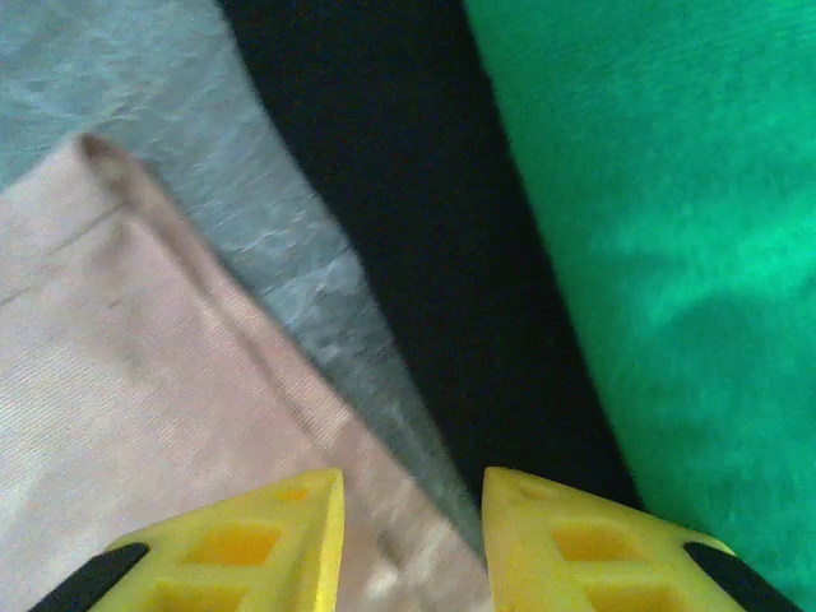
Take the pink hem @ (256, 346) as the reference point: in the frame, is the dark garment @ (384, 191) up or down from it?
up
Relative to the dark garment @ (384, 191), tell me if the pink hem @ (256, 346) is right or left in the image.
left
